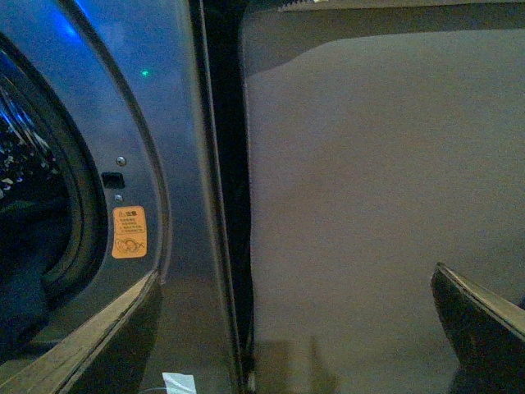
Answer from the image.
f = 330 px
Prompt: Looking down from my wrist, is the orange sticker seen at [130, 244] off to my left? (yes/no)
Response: Yes

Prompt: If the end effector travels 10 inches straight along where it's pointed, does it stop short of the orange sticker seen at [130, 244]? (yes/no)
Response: No

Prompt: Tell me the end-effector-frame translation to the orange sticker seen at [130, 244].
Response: Left 5.5 inches, down 5.1 inches, forward 7.2 inches

